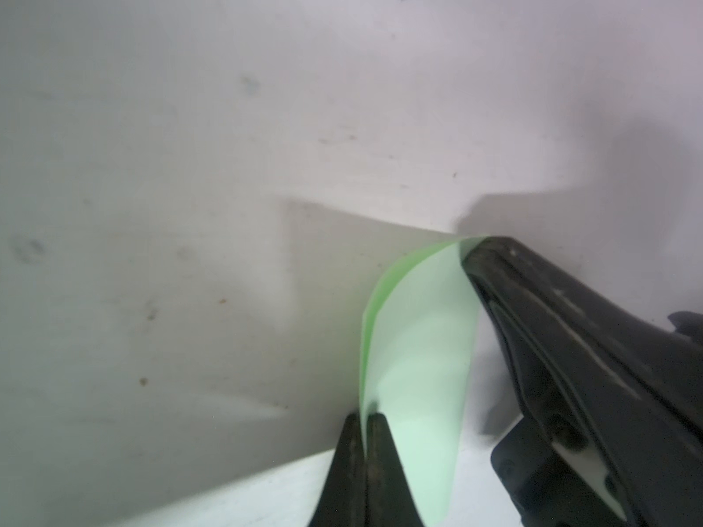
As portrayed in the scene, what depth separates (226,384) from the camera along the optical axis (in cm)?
7.7

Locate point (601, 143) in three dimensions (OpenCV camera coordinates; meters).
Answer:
(0.081, -0.036, 0.090)

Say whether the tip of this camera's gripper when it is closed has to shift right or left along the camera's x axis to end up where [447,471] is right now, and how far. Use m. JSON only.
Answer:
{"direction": "right", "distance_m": 0.036}

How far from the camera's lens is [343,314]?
0.266 ft

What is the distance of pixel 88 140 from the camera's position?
0.166ft

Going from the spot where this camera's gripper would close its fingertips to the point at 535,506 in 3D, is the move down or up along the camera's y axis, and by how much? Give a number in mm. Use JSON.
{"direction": "down", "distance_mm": 44}

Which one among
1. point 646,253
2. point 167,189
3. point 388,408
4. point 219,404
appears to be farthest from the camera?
point 646,253

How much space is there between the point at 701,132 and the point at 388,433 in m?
0.161

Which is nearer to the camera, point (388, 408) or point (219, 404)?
point (219, 404)

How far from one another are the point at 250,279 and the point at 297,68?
0.136 ft

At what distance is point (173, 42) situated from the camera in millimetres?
50

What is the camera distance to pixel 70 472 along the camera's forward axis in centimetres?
7.1

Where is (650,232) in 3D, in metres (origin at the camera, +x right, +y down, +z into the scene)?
(0.128, -0.012, 0.118)

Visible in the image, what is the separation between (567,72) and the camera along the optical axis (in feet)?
0.249

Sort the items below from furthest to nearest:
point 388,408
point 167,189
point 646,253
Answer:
point 646,253 → point 388,408 → point 167,189

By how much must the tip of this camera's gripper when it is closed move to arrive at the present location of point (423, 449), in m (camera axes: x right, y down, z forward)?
(0.022, 0.019, 0.018)

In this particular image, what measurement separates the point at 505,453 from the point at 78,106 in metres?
0.171

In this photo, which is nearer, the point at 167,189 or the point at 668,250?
the point at 167,189

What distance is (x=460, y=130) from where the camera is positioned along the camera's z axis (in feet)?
0.231

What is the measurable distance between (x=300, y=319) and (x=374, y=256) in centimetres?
2.4

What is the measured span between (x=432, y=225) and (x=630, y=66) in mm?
79

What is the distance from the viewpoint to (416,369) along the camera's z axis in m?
0.098

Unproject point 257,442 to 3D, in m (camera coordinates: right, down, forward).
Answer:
(-0.027, 0.048, 0.087)

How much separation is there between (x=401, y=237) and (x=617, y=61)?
82 millimetres

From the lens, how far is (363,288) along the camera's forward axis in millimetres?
79

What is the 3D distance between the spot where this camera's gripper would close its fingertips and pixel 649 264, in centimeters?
14.3

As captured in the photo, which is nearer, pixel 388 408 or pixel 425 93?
pixel 425 93
